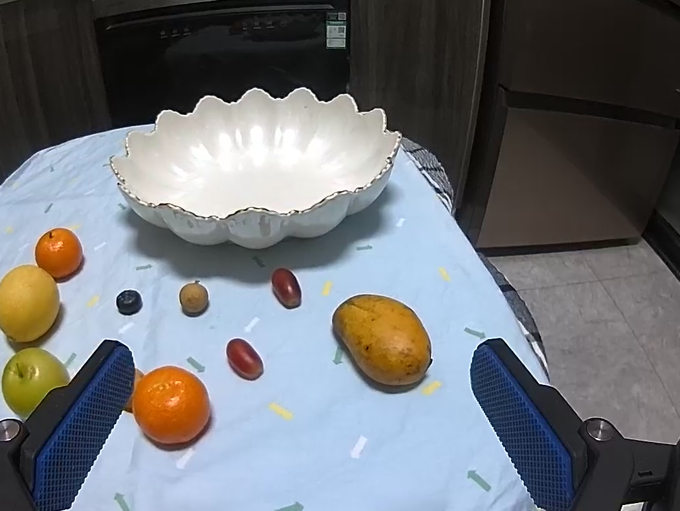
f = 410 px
What's the actual width across the speckled yellow-orange mango at pixel 382,334, in inches? Just the number.
1.9
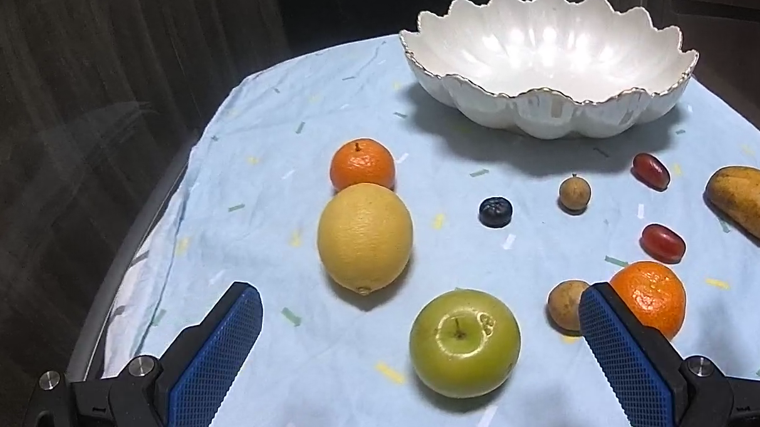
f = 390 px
What's the actual width across the lemon at pixel 363,231, in inches? Just the number.
1.9
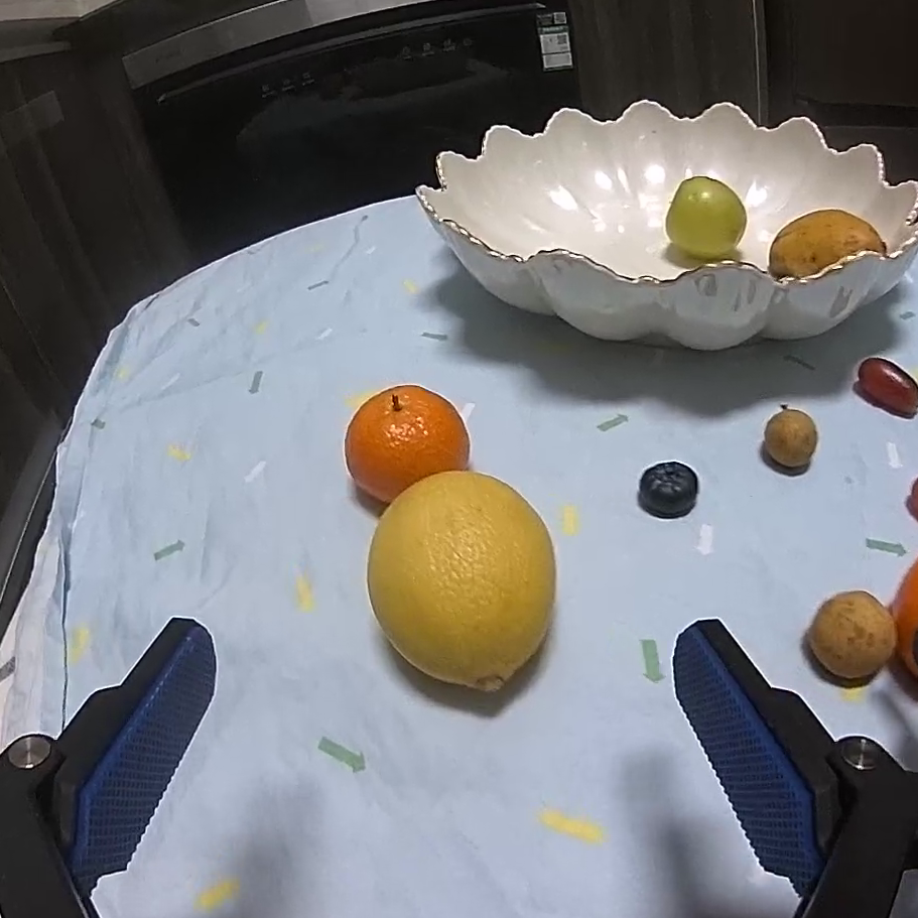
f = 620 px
What's the actual width across the large yellow citrus at pixel 463,559, in inches? Just the number.
2.0
